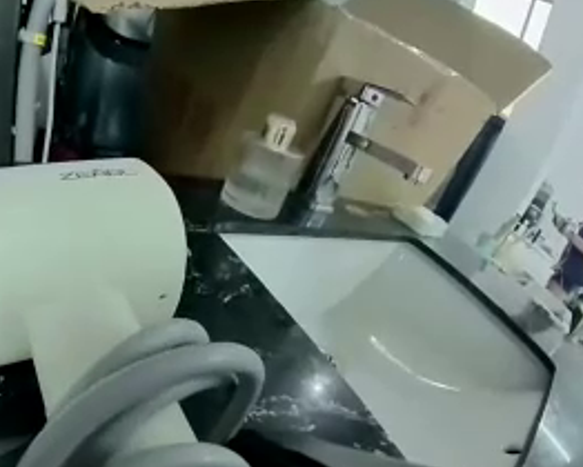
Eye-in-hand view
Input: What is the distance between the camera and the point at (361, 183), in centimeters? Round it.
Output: 63
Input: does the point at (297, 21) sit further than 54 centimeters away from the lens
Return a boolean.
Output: False
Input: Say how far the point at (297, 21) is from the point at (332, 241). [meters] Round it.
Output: 0.29
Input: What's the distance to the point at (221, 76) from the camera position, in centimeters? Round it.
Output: 52
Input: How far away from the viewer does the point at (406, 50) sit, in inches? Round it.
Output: 19
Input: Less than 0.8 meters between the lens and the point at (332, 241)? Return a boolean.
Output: True
